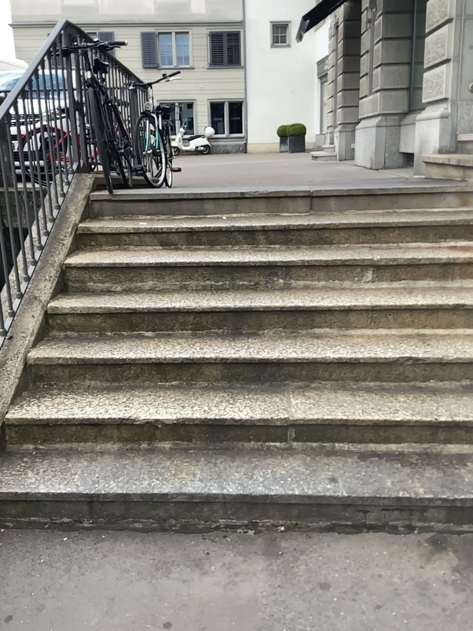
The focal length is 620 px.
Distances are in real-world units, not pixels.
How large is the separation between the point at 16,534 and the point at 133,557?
52cm

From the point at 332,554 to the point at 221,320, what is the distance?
4.58 ft

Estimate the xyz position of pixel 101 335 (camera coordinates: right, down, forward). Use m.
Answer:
(-0.71, 0.10, 3.27)

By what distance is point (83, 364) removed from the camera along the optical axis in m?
3.15

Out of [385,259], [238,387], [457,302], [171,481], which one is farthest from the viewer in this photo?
[385,259]

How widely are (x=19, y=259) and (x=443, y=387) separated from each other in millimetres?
2345

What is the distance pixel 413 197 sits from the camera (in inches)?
157

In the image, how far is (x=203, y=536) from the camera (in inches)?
99.6

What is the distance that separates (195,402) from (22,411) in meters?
0.80

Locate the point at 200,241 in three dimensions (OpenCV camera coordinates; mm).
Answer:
(-226, -468, 3912)

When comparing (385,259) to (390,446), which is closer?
(390,446)

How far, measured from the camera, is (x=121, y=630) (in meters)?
2.05

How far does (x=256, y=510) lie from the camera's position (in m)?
2.57

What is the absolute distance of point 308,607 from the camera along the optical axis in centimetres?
214

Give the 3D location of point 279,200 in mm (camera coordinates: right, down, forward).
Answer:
(286, -760, 4089)

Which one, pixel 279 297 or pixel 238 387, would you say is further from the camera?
pixel 279 297

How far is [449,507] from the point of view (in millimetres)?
2505

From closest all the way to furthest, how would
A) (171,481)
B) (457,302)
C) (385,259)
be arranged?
(171,481), (457,302), (385,259)

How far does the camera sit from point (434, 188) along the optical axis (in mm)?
4037

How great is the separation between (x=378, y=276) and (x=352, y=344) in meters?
0.60

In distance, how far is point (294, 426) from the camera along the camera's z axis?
112 inches

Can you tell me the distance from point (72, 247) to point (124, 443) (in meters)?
1.64
